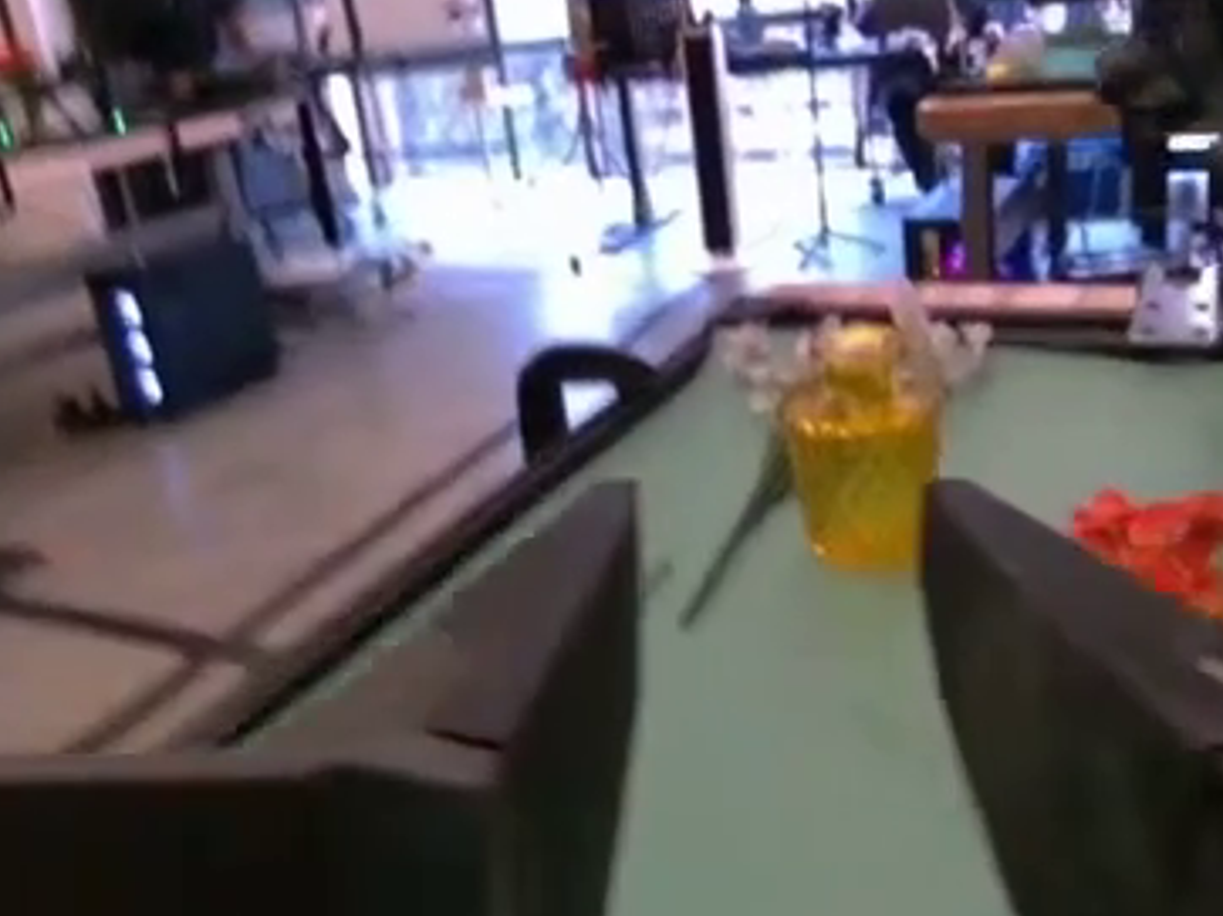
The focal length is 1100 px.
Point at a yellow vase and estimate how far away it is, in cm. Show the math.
Location: (859, 420)
Endpoints: (859, 332), (859, 569)
Span in the image = 569 - 332 = 237 px
Actual span ≈ 10.8 cm
Distance = focal length × actual span / span in the image = 1100 × 10.8 / 237 = 50.1 cm
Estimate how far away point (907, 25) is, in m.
3.976
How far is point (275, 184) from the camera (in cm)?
462.0
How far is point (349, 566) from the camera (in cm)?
233.5
